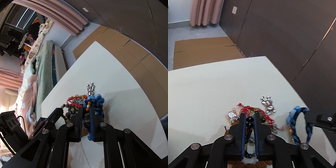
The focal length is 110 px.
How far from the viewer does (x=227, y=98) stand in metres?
0.20

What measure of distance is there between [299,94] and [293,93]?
43.5 cm

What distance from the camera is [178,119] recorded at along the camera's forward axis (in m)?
0.14

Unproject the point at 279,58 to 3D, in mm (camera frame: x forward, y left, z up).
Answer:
(728, -191, 183)

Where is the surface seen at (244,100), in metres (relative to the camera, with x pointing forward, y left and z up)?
(0.206, 0.014, -0.032)

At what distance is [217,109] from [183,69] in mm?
123

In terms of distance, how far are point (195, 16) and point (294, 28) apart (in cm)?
124.6

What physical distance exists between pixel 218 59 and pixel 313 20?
0.83m

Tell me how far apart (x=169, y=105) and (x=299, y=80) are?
2.150 ft

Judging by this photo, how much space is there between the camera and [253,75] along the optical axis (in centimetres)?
25.9

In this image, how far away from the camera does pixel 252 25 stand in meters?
0.88

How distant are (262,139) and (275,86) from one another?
0.19 m

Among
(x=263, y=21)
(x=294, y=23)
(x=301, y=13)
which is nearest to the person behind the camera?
(x=301, y=13)

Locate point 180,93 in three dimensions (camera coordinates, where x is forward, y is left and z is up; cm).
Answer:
(16.7, 13.2, -1.7)

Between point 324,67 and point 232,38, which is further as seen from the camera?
point 232,38

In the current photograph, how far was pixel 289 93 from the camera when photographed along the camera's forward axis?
255 millimetres

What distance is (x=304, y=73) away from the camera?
59.3 cm

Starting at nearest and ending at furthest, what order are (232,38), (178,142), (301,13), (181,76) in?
(178,142) → (181,76) → (301,13) → (232,38)

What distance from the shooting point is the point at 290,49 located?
25.16 inches

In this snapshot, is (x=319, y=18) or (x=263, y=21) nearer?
(x=319, y=18)

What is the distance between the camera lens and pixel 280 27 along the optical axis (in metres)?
0.66

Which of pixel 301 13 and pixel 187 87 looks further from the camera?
pixel 301 13

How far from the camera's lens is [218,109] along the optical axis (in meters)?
0.18
